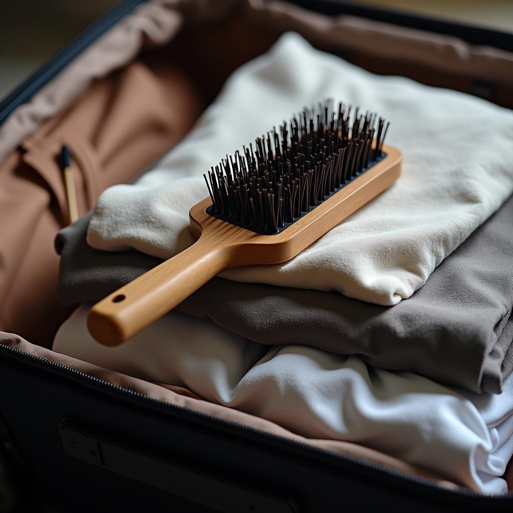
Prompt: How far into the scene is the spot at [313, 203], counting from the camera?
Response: About 58.2 cm.

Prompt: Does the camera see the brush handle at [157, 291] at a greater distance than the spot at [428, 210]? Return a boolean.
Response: False

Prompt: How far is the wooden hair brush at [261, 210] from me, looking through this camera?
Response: About 55.3 cm.

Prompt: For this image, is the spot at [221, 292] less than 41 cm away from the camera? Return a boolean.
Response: False

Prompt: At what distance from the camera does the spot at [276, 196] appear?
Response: About 55.5 cm.

